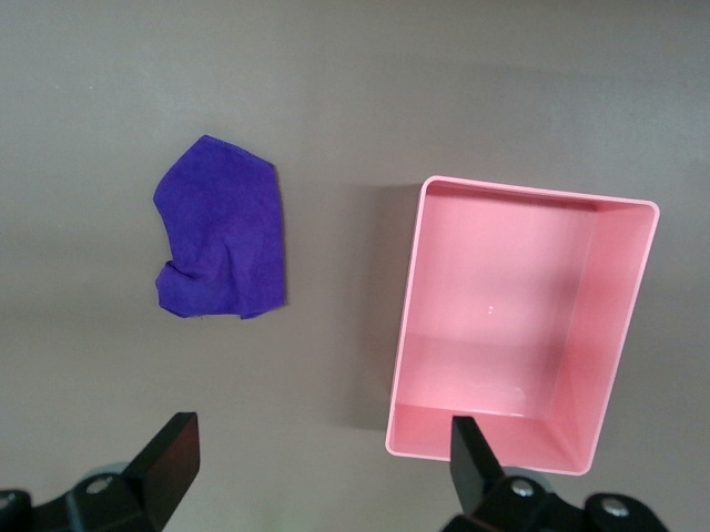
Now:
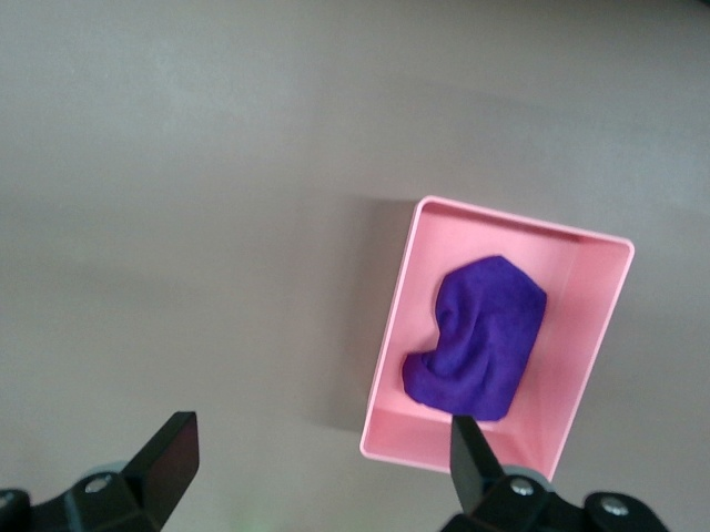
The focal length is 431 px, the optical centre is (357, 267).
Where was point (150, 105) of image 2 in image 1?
[138, 113]
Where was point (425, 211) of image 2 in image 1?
[430, 193]
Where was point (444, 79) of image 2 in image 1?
[437, 53]
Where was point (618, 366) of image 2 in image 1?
[651, 338]
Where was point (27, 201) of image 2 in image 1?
[26, 223]
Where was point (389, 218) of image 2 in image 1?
[394, 205]
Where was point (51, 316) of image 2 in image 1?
[62, 338]
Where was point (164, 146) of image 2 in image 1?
[157, 154]
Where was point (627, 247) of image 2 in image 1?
[651, 209]
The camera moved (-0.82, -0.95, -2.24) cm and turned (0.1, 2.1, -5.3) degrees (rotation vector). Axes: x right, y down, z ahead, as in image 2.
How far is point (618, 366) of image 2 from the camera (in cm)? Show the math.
Match in image 1: (651, 338)
Lens distortion: small
With the camera's turn undone = (651, 338) rotated by (-0.1, -2.1, 5.3) degrees = (621, 363)
Disparity in x = 621 - 618 = 3 px, too small to triangulate
Depth by eye ~ 60.0 cm
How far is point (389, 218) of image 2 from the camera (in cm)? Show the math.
Match in image 1: (394, 205)
Lens distortion: small
With the camera's turn undone = (394, 205) rotated by (-0.1, -2.1, 5.3) degrees = (384, 209)
Disparity in y = 209 - 218 = -9 px, too small to triangulate
Depth by eye ~ 55.8 cm
